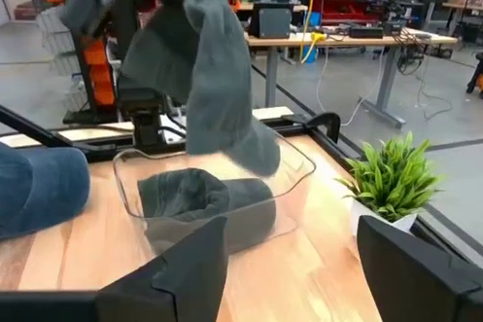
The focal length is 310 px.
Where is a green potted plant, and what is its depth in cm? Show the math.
Position in the image: (392, 184)
Endpoints: (348, 196), (435, 176)
Size in pixels = √((435 - 348)² + (196 - 176)²) = 89 px
Real size ≈ 10.9 cm
Distance = focal length × real size / size in pixels = 310 × 10.9 / 89 = 38.0 cm
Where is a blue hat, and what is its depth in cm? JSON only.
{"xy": [18, 188], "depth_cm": 43.6}
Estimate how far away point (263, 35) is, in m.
2.176
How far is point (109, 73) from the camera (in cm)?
229.9
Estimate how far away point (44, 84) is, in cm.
328.6
